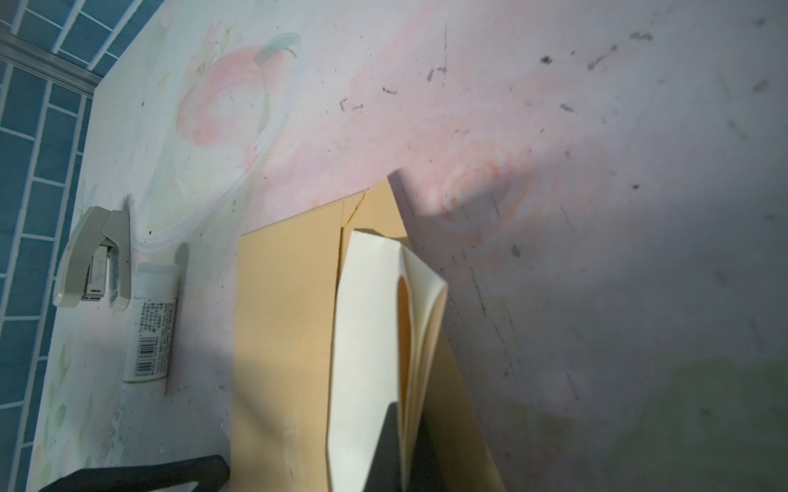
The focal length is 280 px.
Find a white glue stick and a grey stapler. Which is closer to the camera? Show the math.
White glue stick: at (154, 299), depth ≈ 20.9 cm
Grey stapler: at (99, 243), depth ≈ 28.3 cm
Depths: 20.9 < 28.3
Answer: white glue stick
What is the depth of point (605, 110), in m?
0.09
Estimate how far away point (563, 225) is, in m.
0.09
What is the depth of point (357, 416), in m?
0.11
